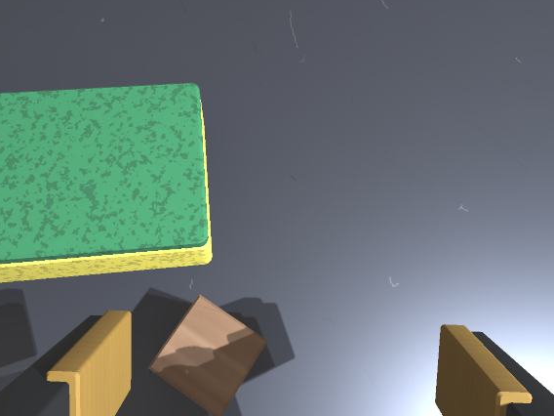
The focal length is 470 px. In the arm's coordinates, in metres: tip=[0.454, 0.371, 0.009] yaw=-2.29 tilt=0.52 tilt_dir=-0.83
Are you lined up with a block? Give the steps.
Block: at (208, 355)
Where the gripper would land: (269, 367)
Error right in the image ≈ -0.018 m
Error up in the image ≈ 0.000 m
Image right, in the arm's axes = (cos(yaw), sin(yaw)) = (cos(-2.29), sin(-2.29)) = (-0.659, -0.752)
Image up, in the arm's axes = (-sin(yaw), cos(yaw)) = (0.752, -0.659)
Move = error right × image right + error up × image up = -0.018 × (-0.659, -0.752) + 0.000 × (0.752, -0.659) = (0.012, 0.014) m
Target = tip + move = (0.454, 0.371) + (0.012, 0.014) = (0.466, 0.385) m
Distance to move = √(0.012² + 0.014²) = 0.018 m
Lined up (within 0.02 m)? 0.018 < 0.02, so yes
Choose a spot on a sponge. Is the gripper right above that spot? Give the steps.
Sponge: at (58, 185)
Where the gripper would land: (269, 367)
Error right in the image ≈ -0.067 m
Error up in the image ≈ 0.046 m
Image right, in the arm's axes = (cos(yaw), sin(yaw)) = (cos(-2.29), sin(-2.29)) = (-0.659, -0.752)
Image up, in the arm's axes = (-sin(yaw), cos(yaw)) = (0.752, -0.659)
Move = error right × image right + error up × image up = -0.067 × (-0.659, -0.752) + 0.046 × (0.752, -0.659) = (0.079, 0.020) m
Target = tip + move = (0.454, 0.371) + (0.079, 0.020) = (0.533, 0.391) m
Distance to move = √(0.079² + 0.020²) = 0.081 m
Lined up (within 0.02 m)? 0.081 ≥ 0.02, so no
